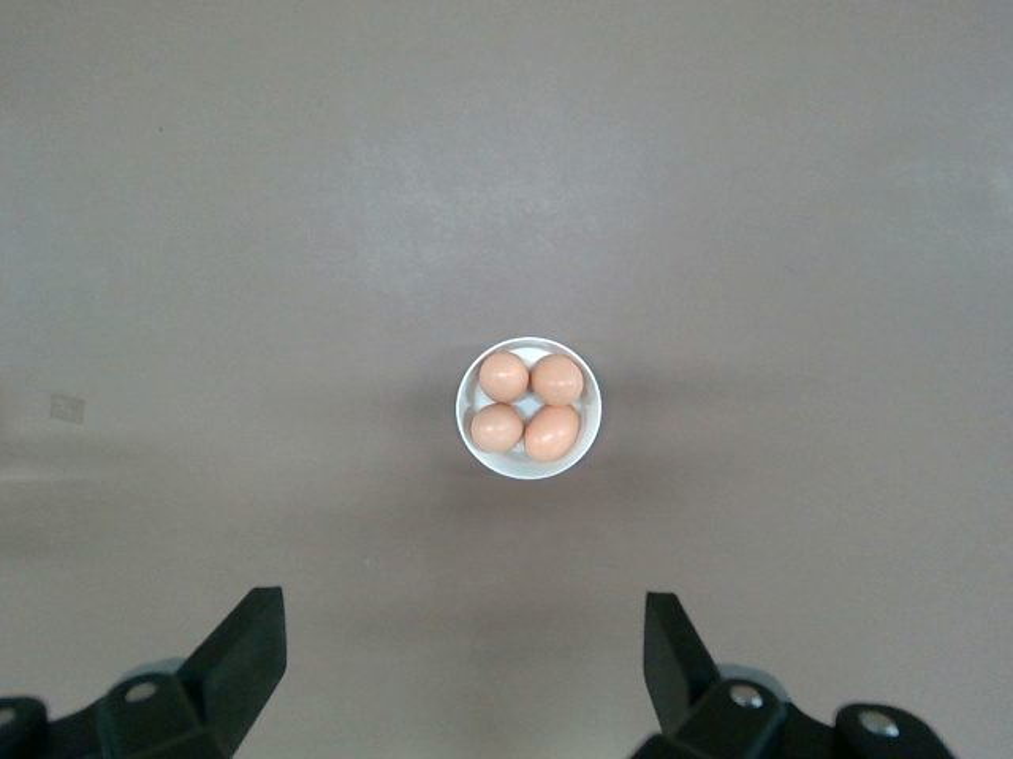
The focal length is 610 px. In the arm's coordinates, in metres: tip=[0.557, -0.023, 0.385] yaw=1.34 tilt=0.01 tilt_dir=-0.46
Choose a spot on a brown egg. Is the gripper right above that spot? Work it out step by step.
Brown egg: pixel (550, 435)
Spot straight below the gripper: (494, 400)
Gap right in the image ≈ 0.044 m
Gap up in the image ≈ -0.028 m
Image right, in the arm's axes = (cos(yaw), sin(yaw)) = (cos(1.34), sin(1.34)) = (0.229, 0.973)
Image up, in the arm's axes = (-sin(yaw), cos(yaw)) = (-0.973, 0.229)
Move = gap right × image right + gap up × image up = 0.044 × (0.229, 0.973) + (-0.028) × (-0.973, 0.229) = (0.037, 0.036) m
Goal = tip + move = (0.557, -0.023) + (0.037, 0.036) = (0.594, 0.013) m
Length of the move = √(0.037² + 0.036²) = 0.052 m
Lined up (within 0.02 m)? 0.052 ≥ 0.02, so no
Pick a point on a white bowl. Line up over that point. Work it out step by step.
White bowl: pixel (515, 465)
Spot straight below the gripper: (494, 400)
Gap right in the image ≈ 0.016 m
Gap up in the image ≈ -0.056 m
Image right, in the arm's axes = (cos(yaw), sin(yaw)) = (cos(1.34), sin(1.34)) = (0.229, 0.973)
Image up, in the arm's axes = (-sin(yaw), cos(yaw)) = (-0.973, 0.229)
Move = gap right × image right + gap up × image up = 0.016 × (0.229, 0.973) + (-0.056) × (-0.973, 0.229) = (0.058, 0.003) m
Goal = tip + move = (0.557, -0.023) + (0.058, 0.003) = (0.615, -0.020) m
Length of the move = √(0.058² + 0.003²) = 0.058 m
Lined up to begin with (within 0.02 m)? 0.058 ≥ 0.02, so no
